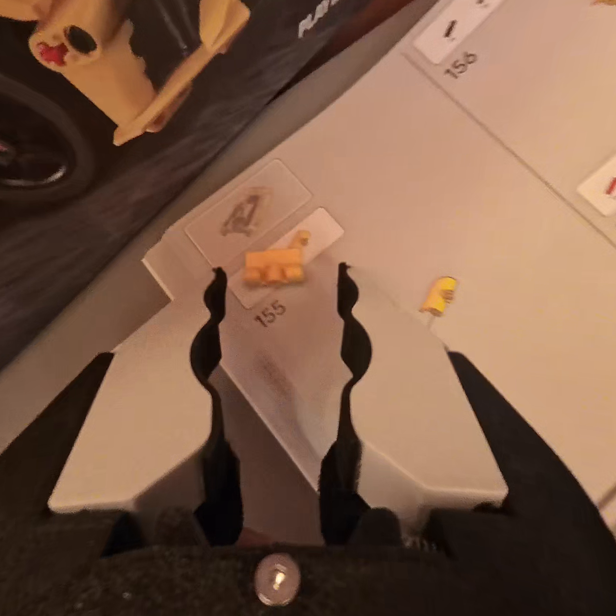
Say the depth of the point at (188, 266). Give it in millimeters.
That's 169 millimeters.

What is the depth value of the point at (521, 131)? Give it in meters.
About 0.167 meters from the camera.

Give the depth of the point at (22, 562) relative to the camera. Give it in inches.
The depth is 2.1 inches.

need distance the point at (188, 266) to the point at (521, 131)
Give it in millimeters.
Close to 151 millimeters.

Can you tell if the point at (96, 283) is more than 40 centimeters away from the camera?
No

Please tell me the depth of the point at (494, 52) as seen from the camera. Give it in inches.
It's 6.7 inches away.

